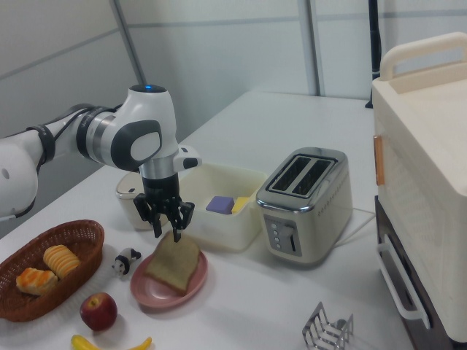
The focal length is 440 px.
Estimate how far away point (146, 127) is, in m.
0.789
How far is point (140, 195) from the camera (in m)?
0.984
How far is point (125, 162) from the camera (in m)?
0.777
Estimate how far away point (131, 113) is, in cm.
78.6
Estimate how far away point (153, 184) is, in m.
0.901
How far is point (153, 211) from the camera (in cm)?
96.8
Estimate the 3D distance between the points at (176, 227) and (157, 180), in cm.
12.7
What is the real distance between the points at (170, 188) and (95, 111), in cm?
21.5
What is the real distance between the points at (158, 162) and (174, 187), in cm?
7.6
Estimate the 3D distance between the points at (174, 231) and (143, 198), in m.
0.100
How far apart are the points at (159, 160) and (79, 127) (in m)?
0.161
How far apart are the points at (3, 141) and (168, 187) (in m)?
0.341
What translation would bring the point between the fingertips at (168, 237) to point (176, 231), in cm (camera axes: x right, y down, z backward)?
2.4, -1.7, 3.0
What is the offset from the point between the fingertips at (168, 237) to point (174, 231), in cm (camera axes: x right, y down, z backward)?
1.9, -1.8, 3.3
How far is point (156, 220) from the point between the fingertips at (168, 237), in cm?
4.9
